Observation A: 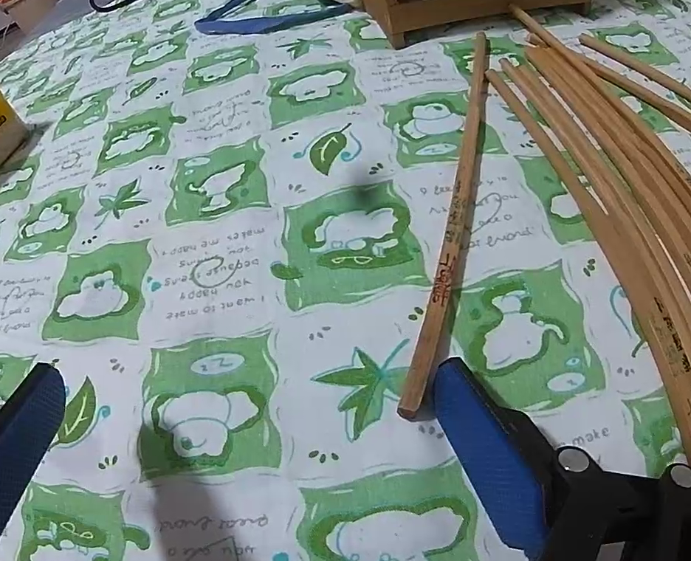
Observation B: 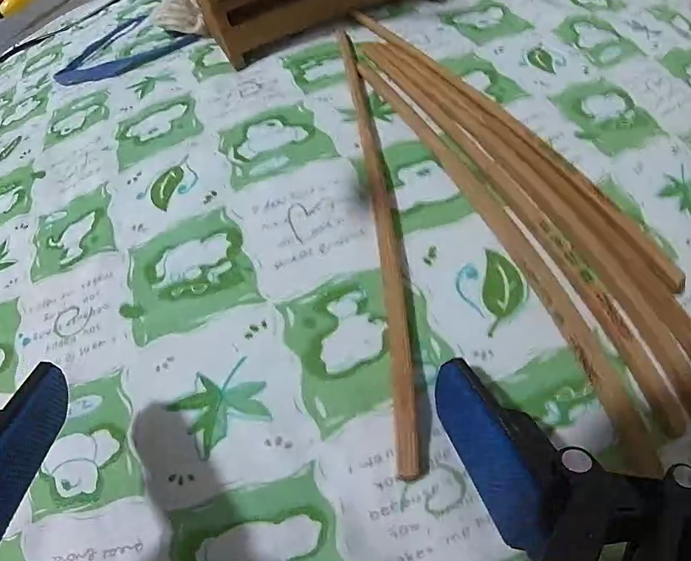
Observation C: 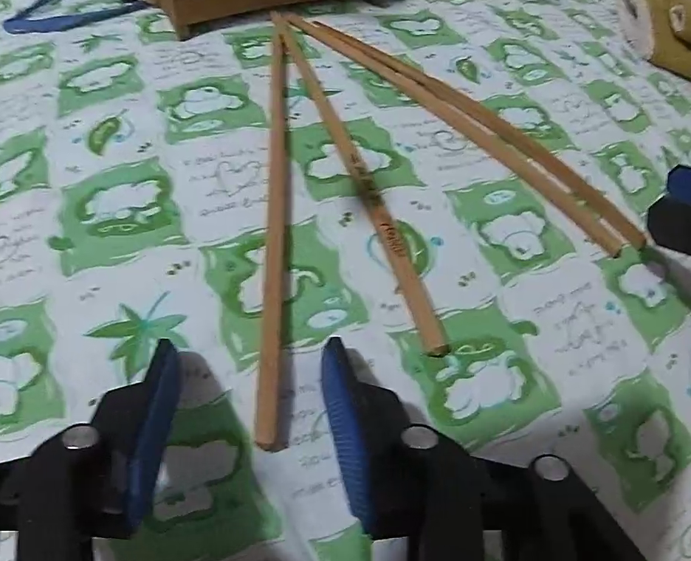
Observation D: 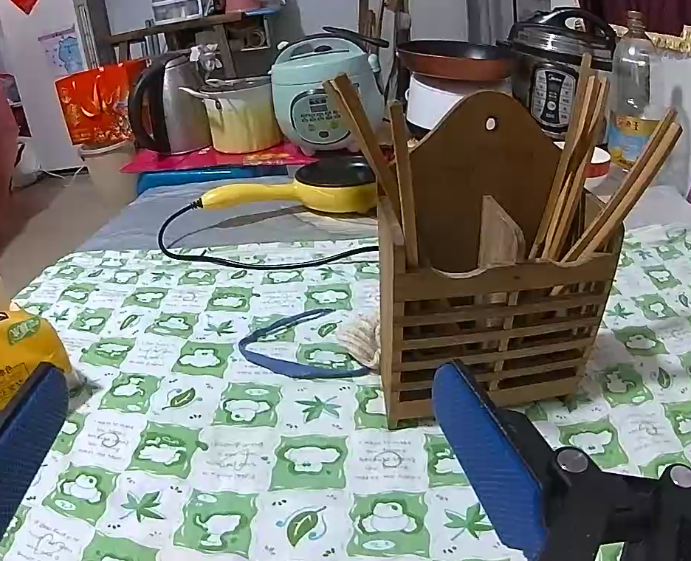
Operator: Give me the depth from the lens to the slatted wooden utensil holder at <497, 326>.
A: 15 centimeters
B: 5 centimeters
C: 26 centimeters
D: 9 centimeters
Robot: C
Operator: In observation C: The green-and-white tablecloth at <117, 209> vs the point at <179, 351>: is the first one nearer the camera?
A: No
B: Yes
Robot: A
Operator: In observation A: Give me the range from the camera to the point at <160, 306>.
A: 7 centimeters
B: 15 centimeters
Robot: B
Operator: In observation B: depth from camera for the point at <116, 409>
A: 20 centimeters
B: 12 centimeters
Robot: B
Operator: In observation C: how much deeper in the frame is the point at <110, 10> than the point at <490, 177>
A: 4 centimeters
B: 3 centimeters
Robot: A
